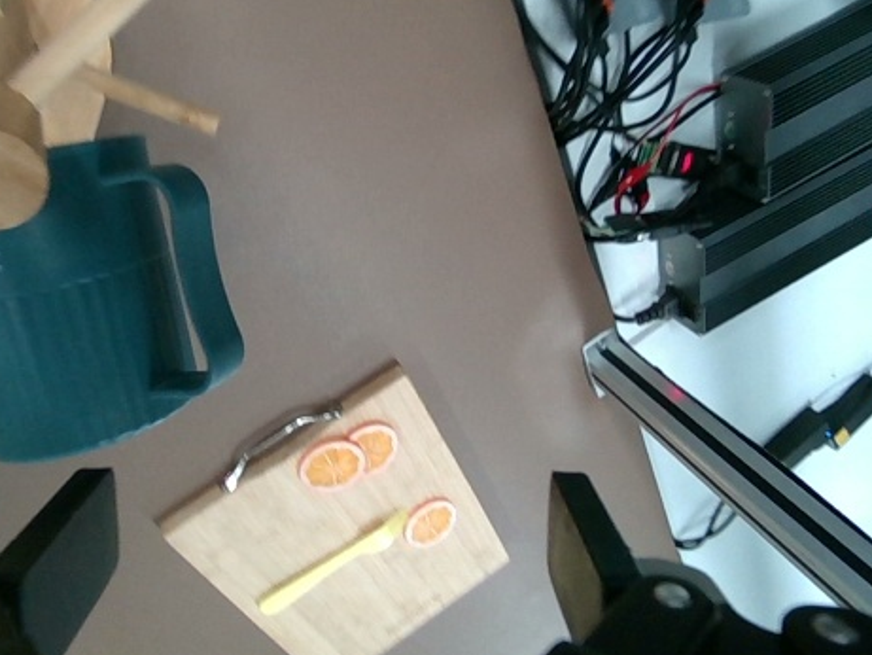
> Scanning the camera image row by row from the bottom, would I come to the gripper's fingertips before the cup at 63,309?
Yes.
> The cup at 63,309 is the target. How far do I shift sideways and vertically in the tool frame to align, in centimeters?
8.7cm to the left and 3.4cm up.
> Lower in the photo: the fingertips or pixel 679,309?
The fingertips.
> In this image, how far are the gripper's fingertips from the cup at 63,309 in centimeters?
11.4cm.
